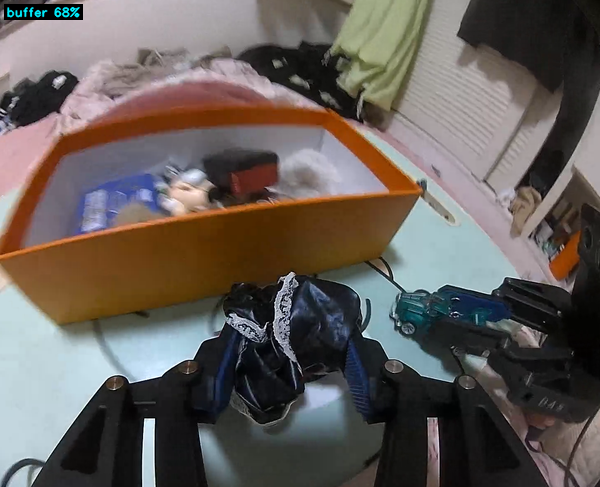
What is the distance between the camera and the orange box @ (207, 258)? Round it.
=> 0.12 metres
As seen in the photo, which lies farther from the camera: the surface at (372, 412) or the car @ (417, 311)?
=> the car @ (417, 311)
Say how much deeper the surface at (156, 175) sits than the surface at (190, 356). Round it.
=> 0.07 metres
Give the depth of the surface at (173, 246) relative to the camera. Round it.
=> 0.10 metres
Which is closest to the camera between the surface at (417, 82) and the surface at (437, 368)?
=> the surface at (437, 368)
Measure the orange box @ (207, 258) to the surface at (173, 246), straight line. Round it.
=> 0.02 metres
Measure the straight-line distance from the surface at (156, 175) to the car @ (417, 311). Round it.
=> 0.23 metres
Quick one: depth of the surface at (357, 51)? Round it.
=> 0.76 metres
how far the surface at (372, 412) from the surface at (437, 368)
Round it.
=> 0.12 metres
